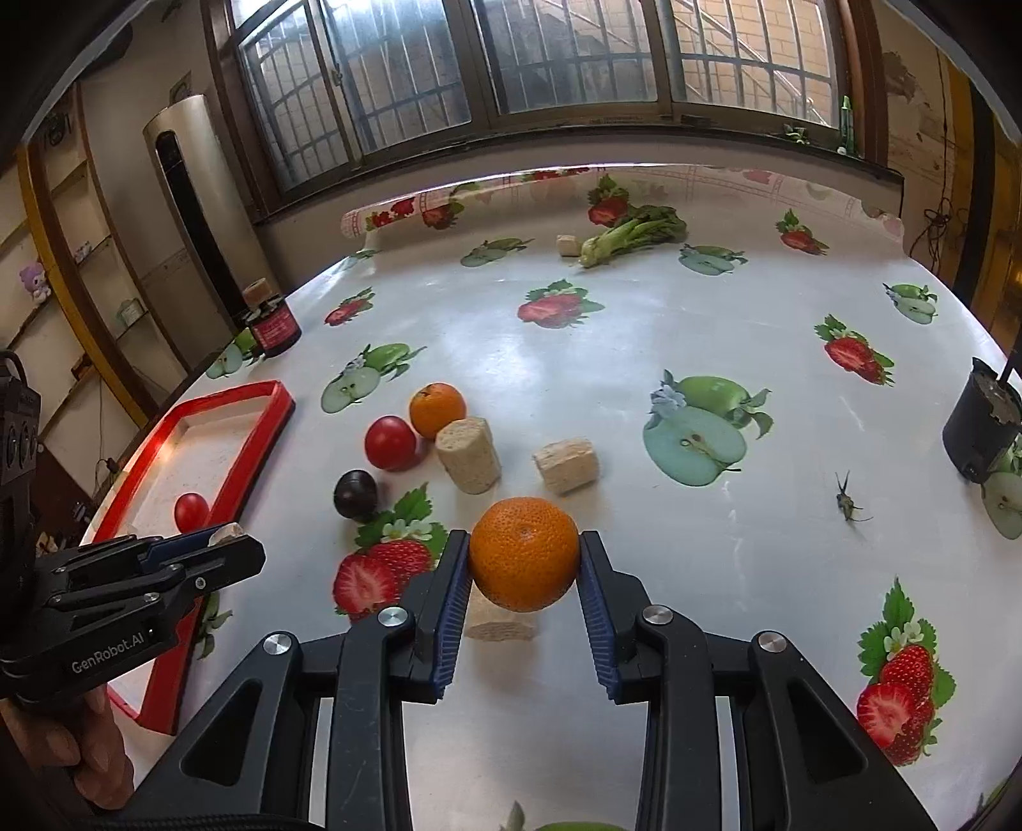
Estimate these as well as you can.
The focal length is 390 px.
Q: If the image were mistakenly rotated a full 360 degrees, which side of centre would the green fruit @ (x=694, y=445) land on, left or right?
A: right
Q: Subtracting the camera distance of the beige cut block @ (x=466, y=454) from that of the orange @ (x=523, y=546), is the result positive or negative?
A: negative
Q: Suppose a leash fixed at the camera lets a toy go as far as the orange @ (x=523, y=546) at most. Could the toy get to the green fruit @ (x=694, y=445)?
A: no
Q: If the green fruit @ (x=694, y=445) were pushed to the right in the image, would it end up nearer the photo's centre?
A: no
